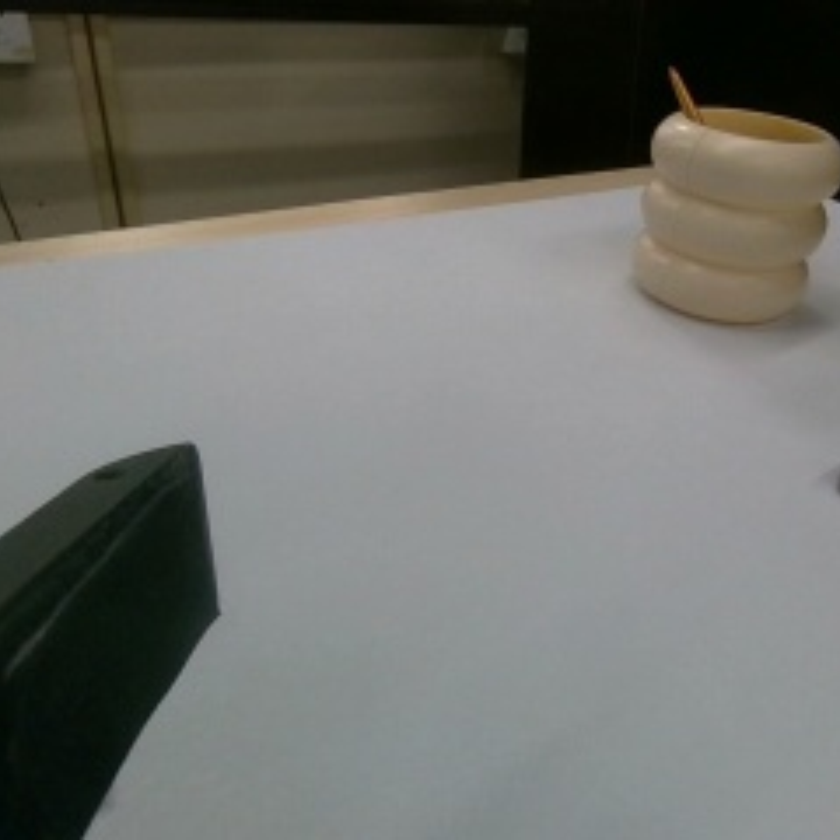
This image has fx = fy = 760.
How far off is the cup from whoever took this picture?

37.2 centimeters

Let's figure out how wide the cup is.

9.8 centimeters

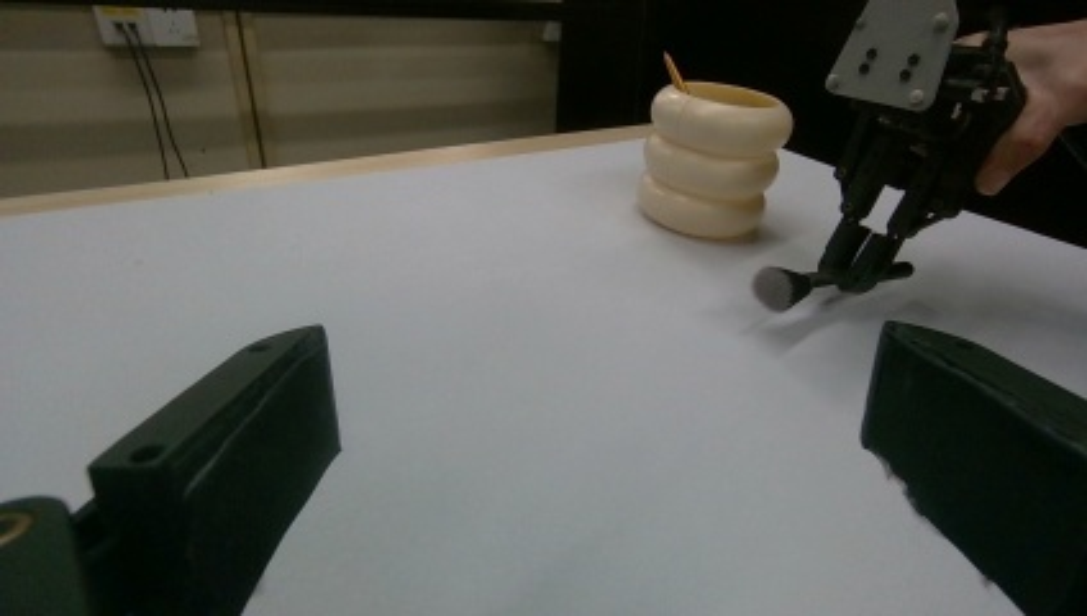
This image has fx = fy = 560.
How far off is the cream ribbed holder from whoever took this picture?

37.5 centimeters

Let's figure out how wide the cream ribbed holder is.

9.7 centimeters

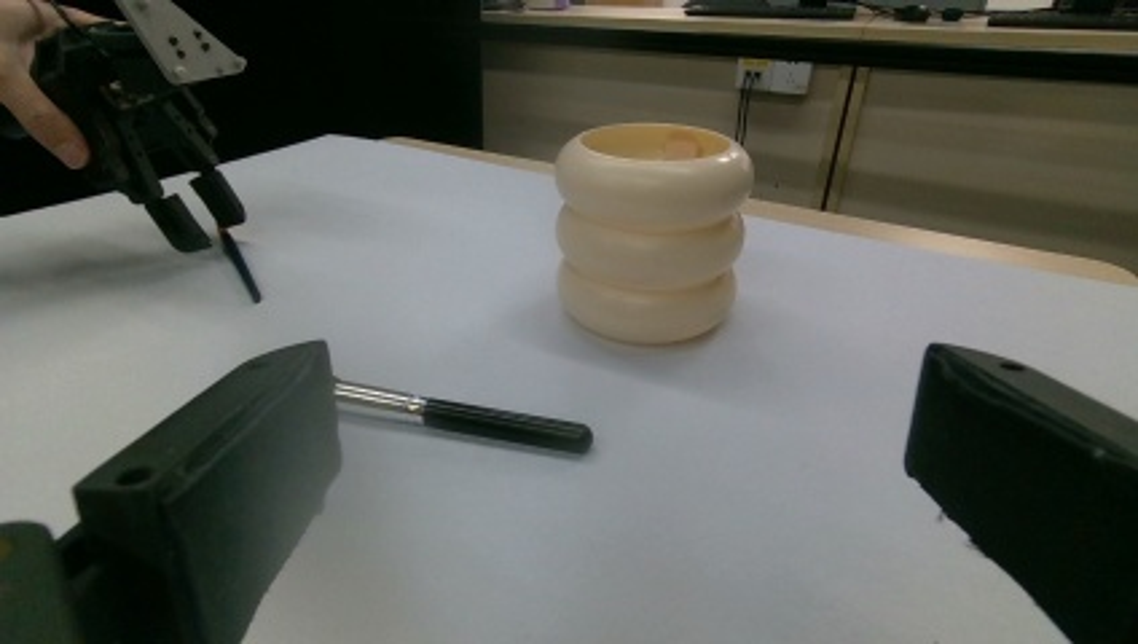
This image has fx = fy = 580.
How far off is the cream ribbed holder from whoever took this picture?

26.6 centimeters

